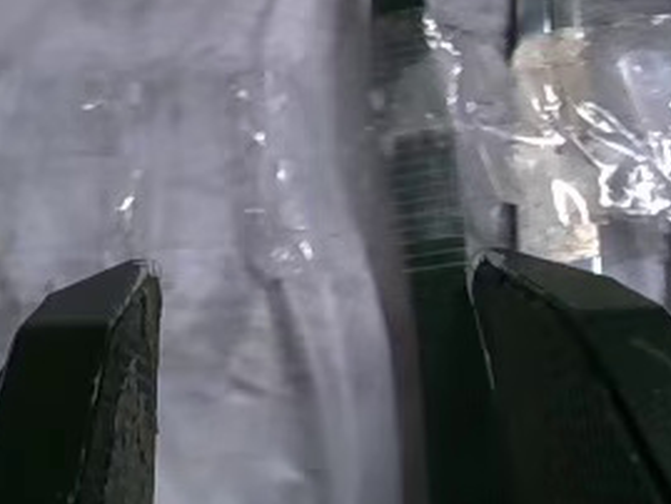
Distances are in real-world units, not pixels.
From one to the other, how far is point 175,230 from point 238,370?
0.065ft

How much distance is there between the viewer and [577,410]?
0.076 metres

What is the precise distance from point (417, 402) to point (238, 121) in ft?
0.141

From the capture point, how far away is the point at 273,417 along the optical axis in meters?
0.107

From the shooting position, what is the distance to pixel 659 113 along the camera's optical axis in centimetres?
12.4

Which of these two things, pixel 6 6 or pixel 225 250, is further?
pixel 6 6

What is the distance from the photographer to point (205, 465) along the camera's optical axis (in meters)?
0.104

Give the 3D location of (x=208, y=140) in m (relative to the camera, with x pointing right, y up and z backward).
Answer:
(-0.016, 0.014, -0.124)

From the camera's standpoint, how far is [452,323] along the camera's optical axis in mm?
111

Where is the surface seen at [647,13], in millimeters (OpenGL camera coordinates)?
(41, 32, -132)

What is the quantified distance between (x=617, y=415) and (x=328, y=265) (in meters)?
0.051

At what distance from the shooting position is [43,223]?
117 mm

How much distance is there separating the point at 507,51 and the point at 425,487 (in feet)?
0.193

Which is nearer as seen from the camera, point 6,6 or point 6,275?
point 6,275

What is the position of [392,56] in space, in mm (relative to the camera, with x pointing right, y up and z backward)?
(8, 26, -131)

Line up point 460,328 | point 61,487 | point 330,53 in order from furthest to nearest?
point 330,53
point 460,328
point 61,487

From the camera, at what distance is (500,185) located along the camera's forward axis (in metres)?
0.120

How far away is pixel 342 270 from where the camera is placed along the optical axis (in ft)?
0.377

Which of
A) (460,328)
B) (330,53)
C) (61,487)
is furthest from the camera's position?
(330,53)

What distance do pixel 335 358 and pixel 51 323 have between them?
40 mm

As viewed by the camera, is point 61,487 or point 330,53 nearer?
point 61,487

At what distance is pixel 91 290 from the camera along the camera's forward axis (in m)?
0.088

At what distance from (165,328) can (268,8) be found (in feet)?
0.163
